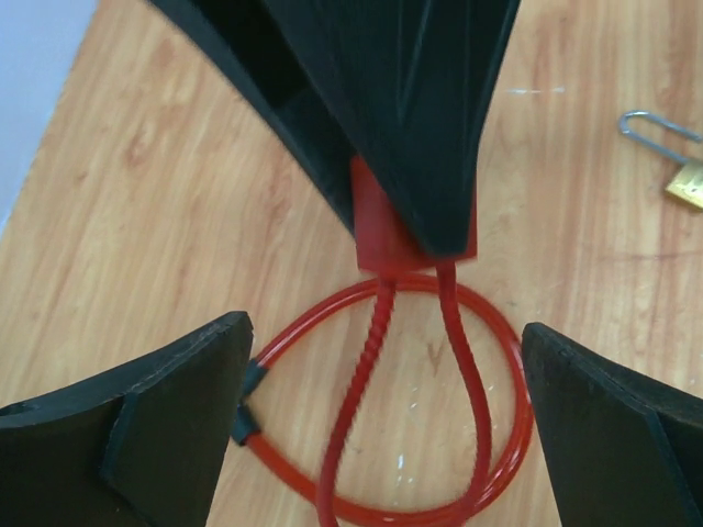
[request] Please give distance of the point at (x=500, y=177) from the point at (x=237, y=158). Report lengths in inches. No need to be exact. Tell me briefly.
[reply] That's roughly 10 inches.
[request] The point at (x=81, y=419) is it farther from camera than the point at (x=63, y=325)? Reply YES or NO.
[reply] NO
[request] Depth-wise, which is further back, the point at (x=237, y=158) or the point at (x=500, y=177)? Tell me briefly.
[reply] The point at (x=237, y=158) is more distant.
